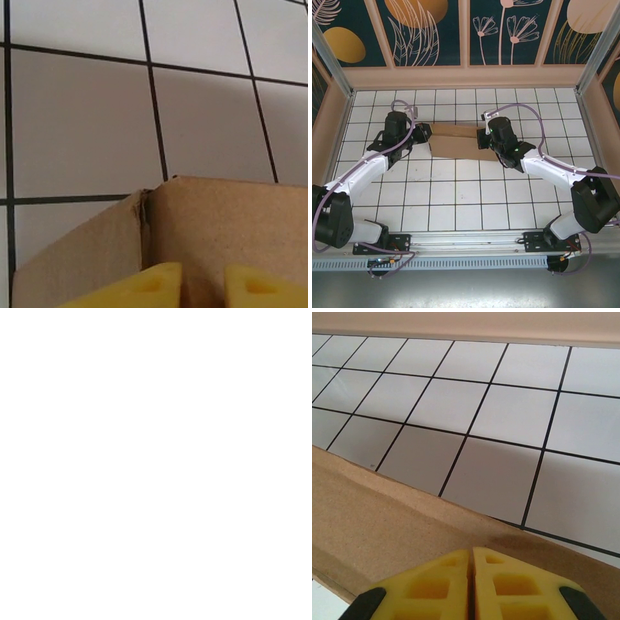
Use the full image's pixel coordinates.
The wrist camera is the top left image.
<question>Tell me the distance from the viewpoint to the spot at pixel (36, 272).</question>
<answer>19.6 cm</answer>
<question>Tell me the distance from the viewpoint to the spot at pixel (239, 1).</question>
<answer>39.4 cm</answer>
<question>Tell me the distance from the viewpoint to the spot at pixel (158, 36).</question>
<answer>33.8 cm</answer>
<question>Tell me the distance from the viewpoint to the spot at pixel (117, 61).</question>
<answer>31.3 cm</answer>
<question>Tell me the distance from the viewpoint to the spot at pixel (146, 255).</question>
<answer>10.3 cm</answer>
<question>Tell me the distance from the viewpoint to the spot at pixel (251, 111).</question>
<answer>35.6 cm</answer>
